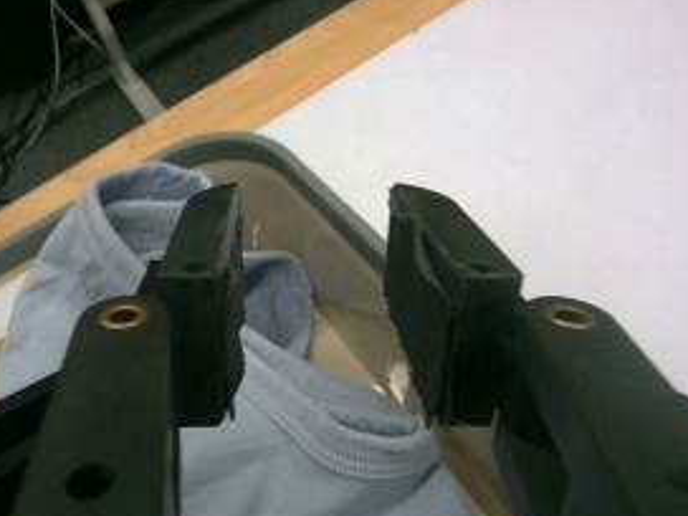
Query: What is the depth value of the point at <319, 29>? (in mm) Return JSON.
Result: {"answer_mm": 446}
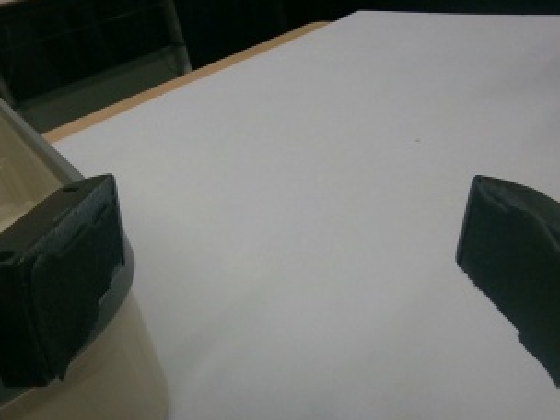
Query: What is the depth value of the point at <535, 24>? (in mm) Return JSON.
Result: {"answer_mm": 495}
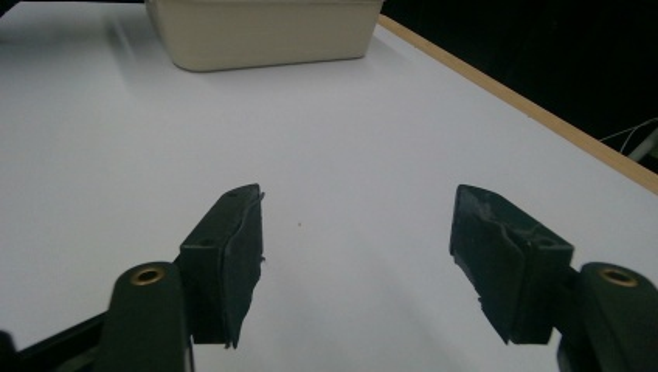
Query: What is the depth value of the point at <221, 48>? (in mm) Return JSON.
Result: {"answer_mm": 340}
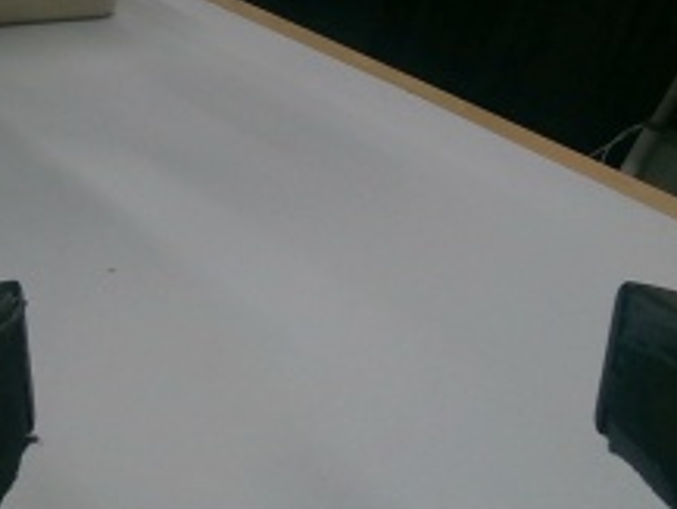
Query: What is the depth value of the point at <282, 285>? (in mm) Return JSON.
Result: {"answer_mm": 263}
